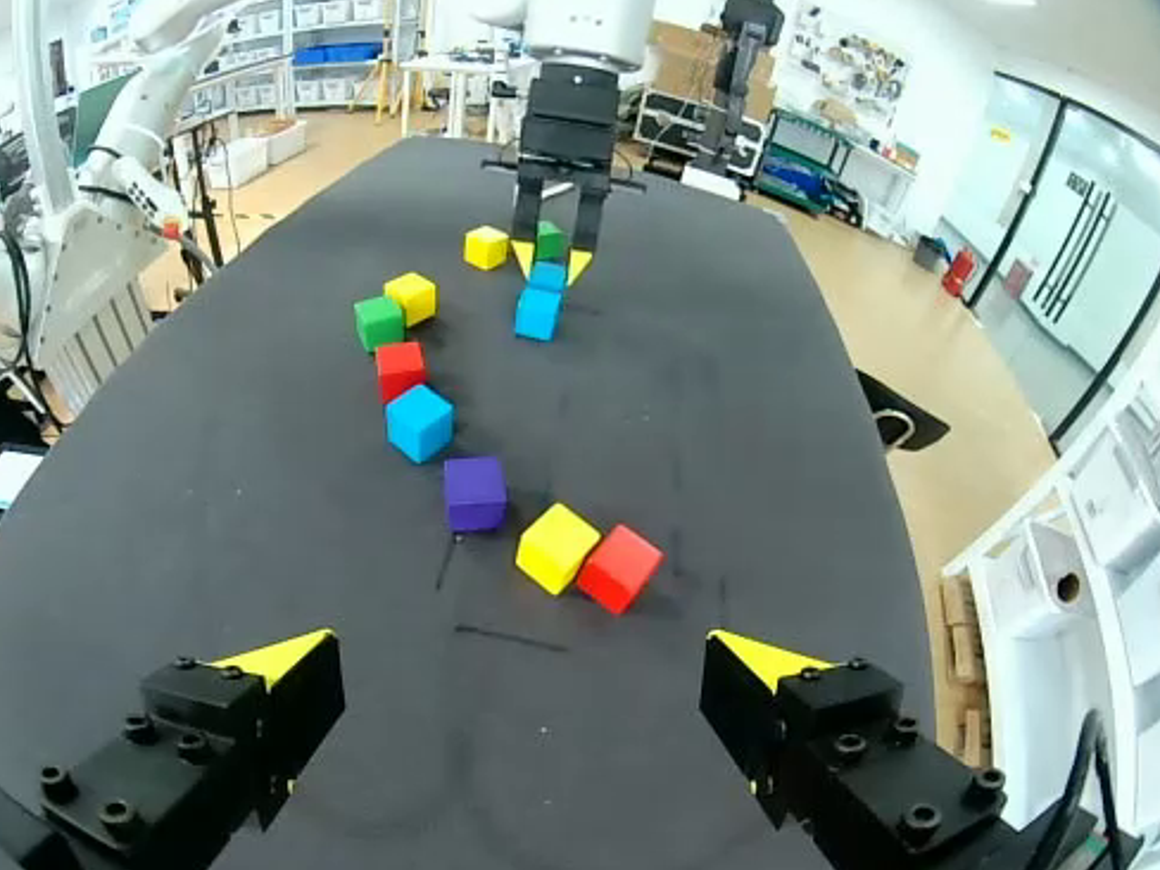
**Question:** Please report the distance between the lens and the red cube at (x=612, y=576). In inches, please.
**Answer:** 9.5 inches

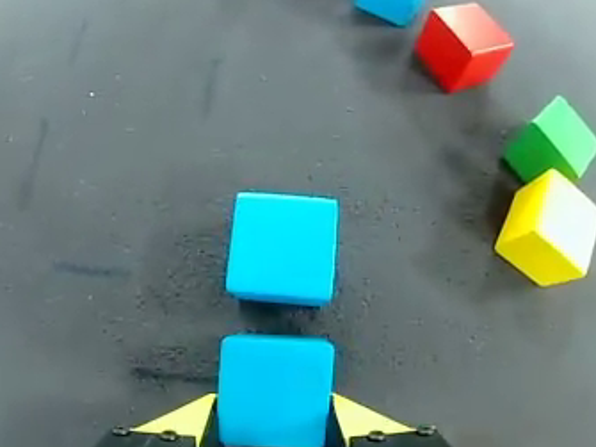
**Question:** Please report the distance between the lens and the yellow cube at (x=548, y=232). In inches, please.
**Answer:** 4.1 inches

